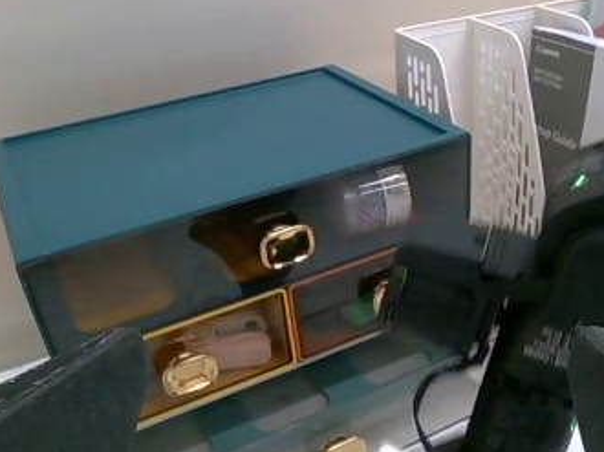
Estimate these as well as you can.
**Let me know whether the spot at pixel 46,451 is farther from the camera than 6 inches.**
No.

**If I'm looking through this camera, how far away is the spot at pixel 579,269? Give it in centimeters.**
31.7 centimeters.

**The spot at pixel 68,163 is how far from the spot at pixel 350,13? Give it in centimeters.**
34.4 centimeters.

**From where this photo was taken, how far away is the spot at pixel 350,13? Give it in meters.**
0.754 meters.

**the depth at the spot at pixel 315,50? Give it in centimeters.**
75.7 centimeters.

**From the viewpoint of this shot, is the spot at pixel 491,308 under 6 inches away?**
No.

